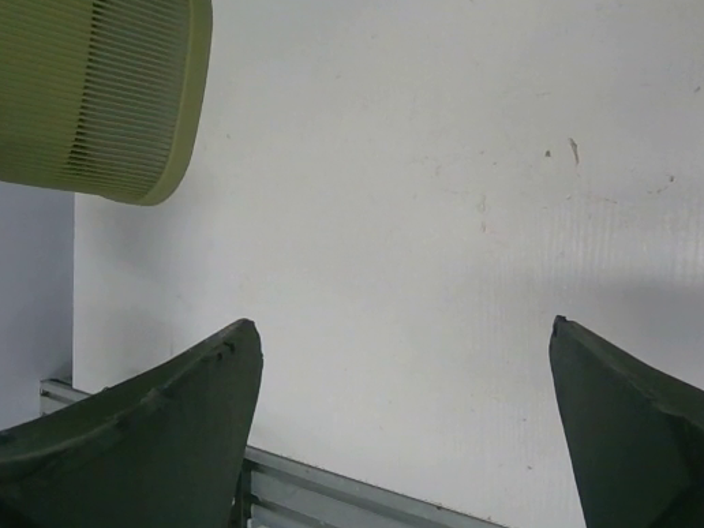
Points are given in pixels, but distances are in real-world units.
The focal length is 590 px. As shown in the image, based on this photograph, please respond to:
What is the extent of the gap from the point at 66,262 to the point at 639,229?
75.6 cm

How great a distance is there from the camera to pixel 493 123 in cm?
36.7

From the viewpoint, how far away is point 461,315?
38.3 centimetres

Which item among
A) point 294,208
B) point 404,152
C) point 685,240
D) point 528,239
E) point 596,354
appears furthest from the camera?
point 294,208

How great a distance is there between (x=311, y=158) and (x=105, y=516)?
1.353ft

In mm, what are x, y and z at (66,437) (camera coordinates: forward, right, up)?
(79, -37, -22)

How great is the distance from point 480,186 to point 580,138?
0.229 ft

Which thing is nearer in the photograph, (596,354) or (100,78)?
(596,354)

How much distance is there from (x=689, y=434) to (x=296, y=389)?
428mm

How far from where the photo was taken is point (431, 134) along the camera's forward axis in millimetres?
398

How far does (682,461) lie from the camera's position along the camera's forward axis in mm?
74

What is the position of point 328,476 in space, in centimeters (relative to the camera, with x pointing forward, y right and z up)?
(46.4, -1.8, -16.8)

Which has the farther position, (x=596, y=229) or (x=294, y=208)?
(x=294, y=208)

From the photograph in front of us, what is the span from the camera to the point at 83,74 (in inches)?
20.50

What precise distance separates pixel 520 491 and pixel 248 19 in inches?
17.38

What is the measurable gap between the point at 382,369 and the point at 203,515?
0.32 m

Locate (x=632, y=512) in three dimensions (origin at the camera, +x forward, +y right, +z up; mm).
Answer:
(92, 47, -41)

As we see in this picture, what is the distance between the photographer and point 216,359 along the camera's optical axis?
11.7 cm

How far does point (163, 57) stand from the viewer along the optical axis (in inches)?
21.29

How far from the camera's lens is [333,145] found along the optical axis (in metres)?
0.46

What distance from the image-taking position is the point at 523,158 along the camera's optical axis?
1.161ft

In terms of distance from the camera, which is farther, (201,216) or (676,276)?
(201,216)

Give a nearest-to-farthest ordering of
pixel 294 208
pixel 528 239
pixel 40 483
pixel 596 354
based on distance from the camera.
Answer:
pixel 40 483
pixel 596 354
pixel 528 239
pixel 294 208
